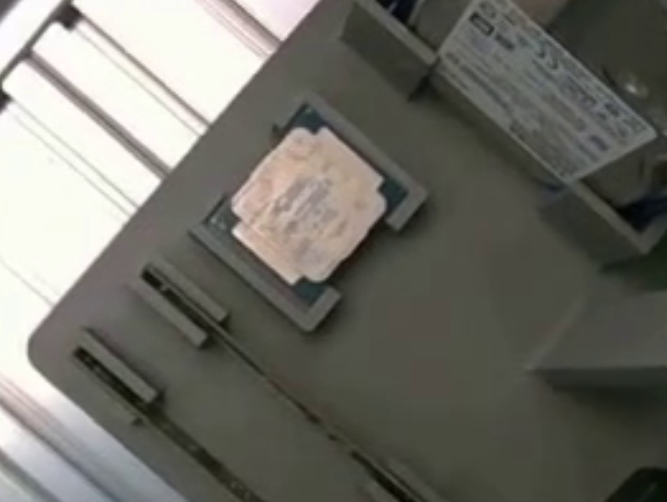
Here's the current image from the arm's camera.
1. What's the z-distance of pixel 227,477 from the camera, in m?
0.349 metres
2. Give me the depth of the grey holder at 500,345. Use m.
0.365 metres
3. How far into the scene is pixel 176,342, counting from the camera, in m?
0.354 metres
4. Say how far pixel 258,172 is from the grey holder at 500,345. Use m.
0.106 metres
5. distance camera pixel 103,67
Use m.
0.373 metres
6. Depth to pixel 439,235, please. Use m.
0.368 metres
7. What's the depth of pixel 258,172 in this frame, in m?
0.351 metres
